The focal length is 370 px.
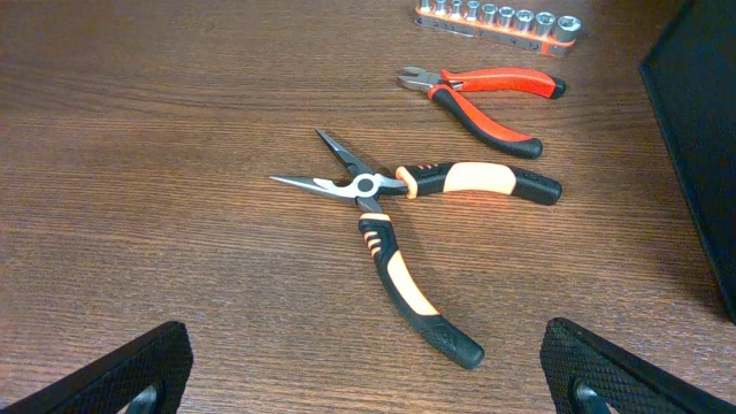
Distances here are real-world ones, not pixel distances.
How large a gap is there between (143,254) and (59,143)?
12.9 cm

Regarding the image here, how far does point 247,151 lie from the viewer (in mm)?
252

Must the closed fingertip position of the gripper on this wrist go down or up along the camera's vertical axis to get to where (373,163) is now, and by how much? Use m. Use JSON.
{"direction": "up", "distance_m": 0.062}

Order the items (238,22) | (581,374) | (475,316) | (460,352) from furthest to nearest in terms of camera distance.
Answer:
(238,22)
(475,316)
(460,352)
(581,374)

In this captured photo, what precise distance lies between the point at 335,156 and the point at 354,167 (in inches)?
0.98

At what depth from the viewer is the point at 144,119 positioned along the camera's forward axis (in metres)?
0.274

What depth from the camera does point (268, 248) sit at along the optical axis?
0.705 ft

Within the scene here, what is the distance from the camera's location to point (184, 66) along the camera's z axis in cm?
30.1

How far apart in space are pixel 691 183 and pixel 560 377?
19.0 cm

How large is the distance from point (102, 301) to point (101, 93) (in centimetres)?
17.8

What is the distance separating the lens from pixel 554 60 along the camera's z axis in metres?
0.272

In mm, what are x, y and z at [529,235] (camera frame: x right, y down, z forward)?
(89, 15, 207)

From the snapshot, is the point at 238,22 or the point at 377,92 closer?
the point at 377,92

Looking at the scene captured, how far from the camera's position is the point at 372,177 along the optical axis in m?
0.216

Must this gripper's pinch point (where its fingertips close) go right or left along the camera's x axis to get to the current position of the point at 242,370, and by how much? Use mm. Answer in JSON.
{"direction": "left", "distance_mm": 62}

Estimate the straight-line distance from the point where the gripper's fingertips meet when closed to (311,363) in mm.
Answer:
101

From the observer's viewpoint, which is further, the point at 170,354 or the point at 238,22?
the point at 238,22

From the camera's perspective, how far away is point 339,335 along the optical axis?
0.618ft

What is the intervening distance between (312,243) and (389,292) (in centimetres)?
5.6

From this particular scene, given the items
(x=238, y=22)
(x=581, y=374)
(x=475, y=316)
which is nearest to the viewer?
(x=581, y=374)

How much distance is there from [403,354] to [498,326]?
0.050m

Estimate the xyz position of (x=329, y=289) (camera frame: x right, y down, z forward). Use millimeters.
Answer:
(-21, 44, 201)

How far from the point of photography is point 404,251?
0.208m

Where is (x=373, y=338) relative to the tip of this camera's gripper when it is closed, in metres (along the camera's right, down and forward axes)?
(0.003, 0.031, 0.091)

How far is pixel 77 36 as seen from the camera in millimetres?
332

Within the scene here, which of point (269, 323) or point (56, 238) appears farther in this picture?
point (56, 238)

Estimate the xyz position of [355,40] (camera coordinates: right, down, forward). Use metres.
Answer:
(-0.011, -0.135, 0.300)
